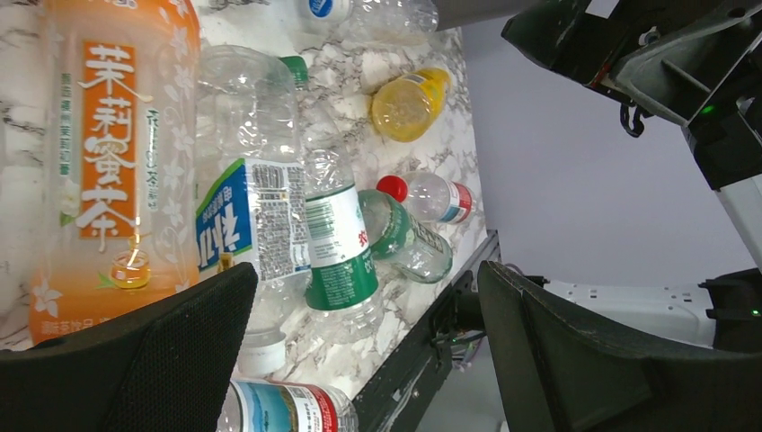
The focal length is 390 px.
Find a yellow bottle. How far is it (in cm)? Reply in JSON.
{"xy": [408, 101], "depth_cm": 42.3}
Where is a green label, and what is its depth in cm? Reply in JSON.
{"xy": [345, 283], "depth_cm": 30.3}
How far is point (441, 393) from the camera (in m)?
0.60
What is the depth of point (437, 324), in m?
0.58
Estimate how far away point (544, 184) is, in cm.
82.4
